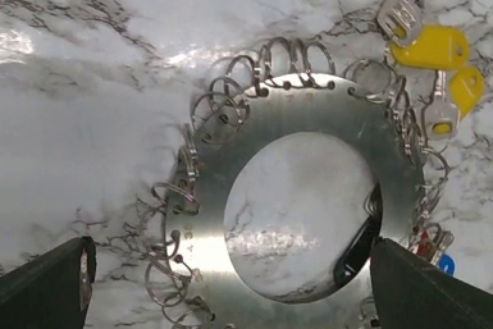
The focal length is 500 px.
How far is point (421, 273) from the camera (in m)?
0.111
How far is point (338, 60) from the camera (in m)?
0.245
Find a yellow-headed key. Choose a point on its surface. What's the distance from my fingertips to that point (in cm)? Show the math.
Where the fingertips would meet: at (230, 249), depth ≈ 14.9 cm
Yellow-headed key: at (441, 49), depth ≈ 26.3 cm
Ahead = object depth − fingertip depth = 26.3 − 14.9 = 11.4 cm
Right of the fingertips ≈ 10.6 cm
Down from the fingertips ≈ -9.1 cm
Straight-line distance = √(ahead² + right² + down²) = √(11.4² + 10.6² + (-9.1)²) = 18.0 cm
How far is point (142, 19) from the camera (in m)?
0.204
